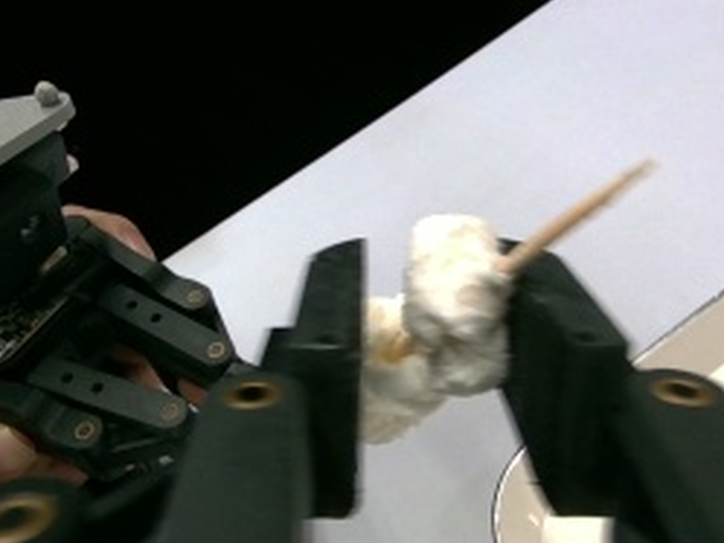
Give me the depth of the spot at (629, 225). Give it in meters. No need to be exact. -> 0.27 m
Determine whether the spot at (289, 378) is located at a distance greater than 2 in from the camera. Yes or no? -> Yes
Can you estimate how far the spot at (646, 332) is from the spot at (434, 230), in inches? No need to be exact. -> 6 in
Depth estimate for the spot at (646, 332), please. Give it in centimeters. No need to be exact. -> 22 cm
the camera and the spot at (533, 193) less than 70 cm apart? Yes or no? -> Yes
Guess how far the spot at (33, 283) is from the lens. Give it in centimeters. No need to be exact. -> 19 cm
